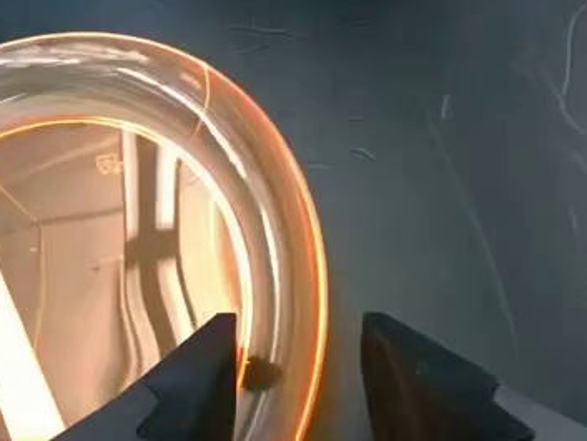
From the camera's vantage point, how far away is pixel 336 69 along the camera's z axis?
14.7 centimetres

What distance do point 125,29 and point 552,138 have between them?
12.4 centimetres

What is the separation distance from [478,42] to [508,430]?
110 millimetres

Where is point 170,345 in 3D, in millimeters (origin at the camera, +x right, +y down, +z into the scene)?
(-28, 28, 120)

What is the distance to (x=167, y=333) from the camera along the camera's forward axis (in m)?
0.12

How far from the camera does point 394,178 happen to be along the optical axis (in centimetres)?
13.1

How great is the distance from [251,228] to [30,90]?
3.20 inches

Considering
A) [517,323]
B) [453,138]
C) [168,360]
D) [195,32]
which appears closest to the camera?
[168,360]

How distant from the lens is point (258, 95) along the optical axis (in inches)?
5.78

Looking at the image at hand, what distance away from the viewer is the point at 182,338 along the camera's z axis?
0.395 feet

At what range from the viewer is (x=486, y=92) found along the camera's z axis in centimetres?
13.7

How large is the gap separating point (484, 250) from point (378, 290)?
0.080 ft

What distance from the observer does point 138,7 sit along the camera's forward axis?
16.9 cm

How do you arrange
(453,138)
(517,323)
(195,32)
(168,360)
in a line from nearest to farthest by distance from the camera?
(168,360)
(517,323)
(453,138)
(195,32)

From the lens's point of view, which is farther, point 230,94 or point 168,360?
point 230,94

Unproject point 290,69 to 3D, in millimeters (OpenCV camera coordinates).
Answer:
(-1, -41, 149)

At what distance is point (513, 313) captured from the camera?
0.11m

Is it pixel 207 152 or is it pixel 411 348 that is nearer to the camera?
pixel 411 348

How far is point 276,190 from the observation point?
0.425 feet

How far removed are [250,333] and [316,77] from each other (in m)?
0.07

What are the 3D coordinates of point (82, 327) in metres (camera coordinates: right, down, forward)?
(-0.051, 0.026, 0.125)

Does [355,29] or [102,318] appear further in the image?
[355,29]
